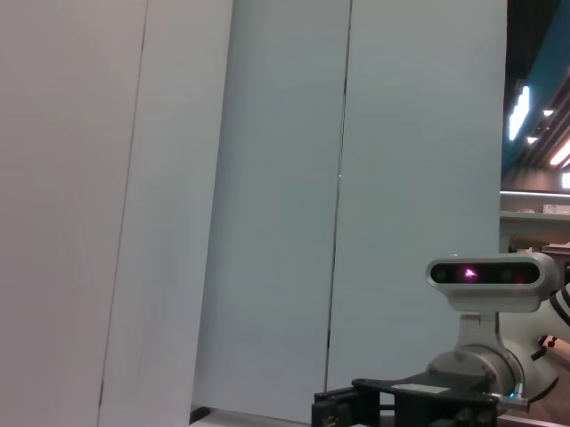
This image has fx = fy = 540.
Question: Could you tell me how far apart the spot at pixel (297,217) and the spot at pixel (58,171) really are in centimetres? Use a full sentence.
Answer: Taking depth into account, the spot at pixel (297,217) and the spot at pixel (58,171) are 64 cm apart.

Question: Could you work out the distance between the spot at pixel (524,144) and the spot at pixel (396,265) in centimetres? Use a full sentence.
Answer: The direct distance between the spot at pixel (524,144) and the spot at pixel (396,265) works out to 525 cm.

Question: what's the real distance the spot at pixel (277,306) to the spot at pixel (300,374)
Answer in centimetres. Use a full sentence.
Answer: From the spot at pixel (277,306) to the spot at pixel (300,374) it is 18 cm.

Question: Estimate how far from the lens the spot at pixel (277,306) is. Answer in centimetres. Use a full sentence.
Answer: In camera coordinates, the spot at pixel (277,306) has a depth of 137 cm.

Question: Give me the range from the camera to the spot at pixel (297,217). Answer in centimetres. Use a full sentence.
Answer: The camera's distance to the spot at pixel (297,217) comes out to 136 cm.

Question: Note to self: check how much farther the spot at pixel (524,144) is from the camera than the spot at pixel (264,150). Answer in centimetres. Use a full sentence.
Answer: The camera's distance to the spot at pixel (524,144) is greater than its distance to the spot at pixel (264,150) by 448 cm.

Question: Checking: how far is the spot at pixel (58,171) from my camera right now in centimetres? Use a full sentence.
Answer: The range from the camera to the spot at pixel (58,171) is 87 cm.

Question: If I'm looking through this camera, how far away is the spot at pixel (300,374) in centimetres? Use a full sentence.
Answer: The spot at pixel (300,374) is at a depth of 134 cm.

